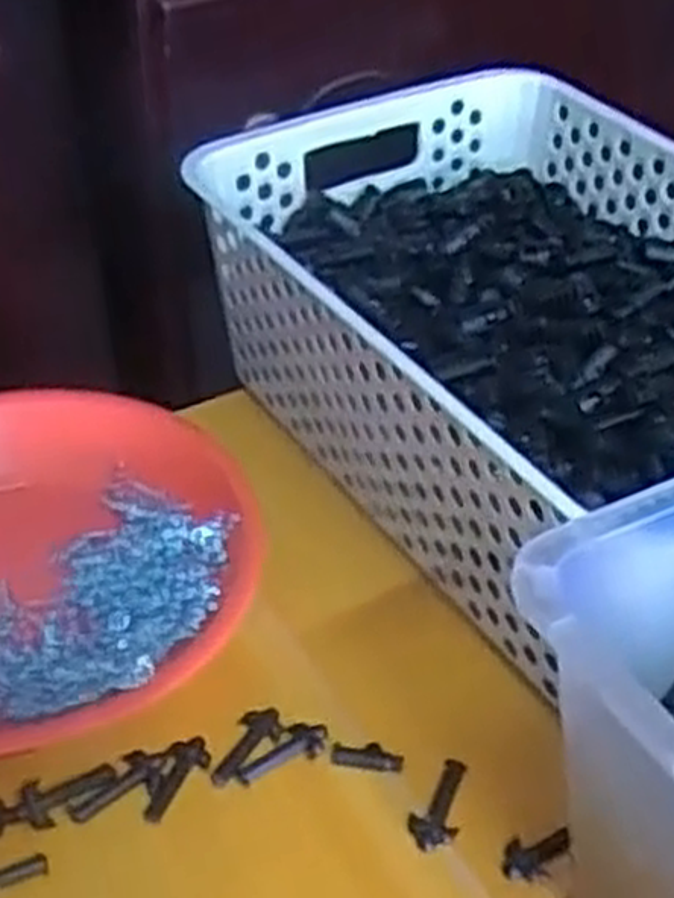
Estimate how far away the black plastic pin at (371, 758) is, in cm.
43.4
